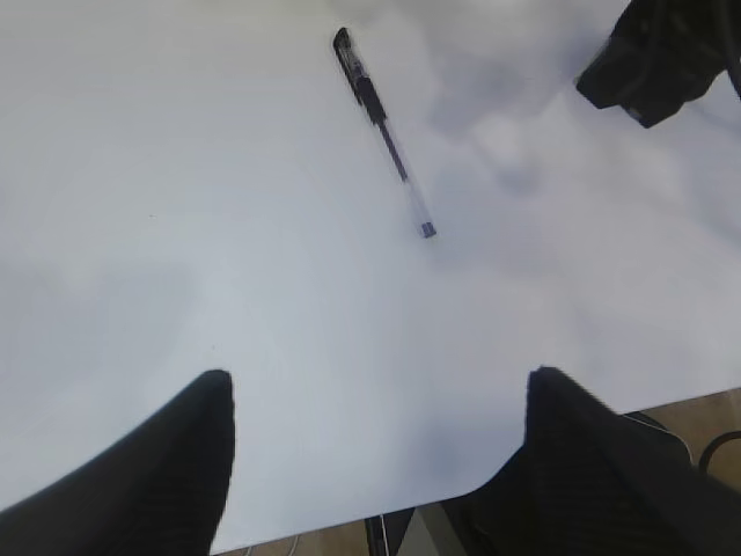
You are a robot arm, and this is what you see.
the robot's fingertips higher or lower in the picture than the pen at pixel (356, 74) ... Lower
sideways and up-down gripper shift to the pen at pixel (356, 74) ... Left: 14 millimeters, up: 51 millimeters
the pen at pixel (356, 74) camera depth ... 375 millimeters
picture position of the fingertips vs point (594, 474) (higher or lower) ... Higher
